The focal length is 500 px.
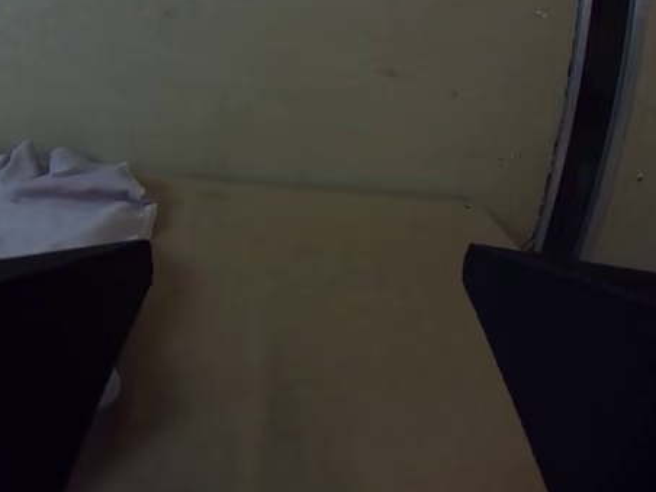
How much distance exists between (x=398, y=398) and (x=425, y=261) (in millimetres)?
179

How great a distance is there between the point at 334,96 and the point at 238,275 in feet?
0.84

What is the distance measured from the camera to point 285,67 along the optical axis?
51.9cm

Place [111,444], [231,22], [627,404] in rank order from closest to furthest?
[627,404], [111,444], [231,22]

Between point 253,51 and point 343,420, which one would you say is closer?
point 343,420

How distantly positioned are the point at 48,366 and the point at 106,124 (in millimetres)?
535

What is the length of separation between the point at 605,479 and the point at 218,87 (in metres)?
0.53

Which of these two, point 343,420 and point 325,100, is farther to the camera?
point 325,100

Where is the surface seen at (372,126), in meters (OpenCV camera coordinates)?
(0.051, -0.135, 0.557)

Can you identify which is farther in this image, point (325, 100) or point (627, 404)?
point (325, 100)

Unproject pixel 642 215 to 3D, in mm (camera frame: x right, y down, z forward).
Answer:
(465, -19, 637)

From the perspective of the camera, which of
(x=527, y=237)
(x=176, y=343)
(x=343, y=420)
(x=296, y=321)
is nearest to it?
(x=343, y=420)

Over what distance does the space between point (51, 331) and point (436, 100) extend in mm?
539

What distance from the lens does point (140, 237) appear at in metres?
0.41

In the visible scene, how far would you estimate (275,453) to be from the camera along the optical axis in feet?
0.78

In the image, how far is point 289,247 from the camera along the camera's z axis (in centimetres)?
43.8

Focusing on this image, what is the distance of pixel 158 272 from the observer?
0.37 metres

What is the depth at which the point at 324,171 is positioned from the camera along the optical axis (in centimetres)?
57.7

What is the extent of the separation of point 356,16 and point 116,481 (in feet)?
1.59

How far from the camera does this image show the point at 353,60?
521mm

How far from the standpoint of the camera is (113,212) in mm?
407

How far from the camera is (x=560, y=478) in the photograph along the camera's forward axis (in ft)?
0.24

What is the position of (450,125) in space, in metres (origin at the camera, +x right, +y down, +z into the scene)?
(0.146, -0.138, 0.564)
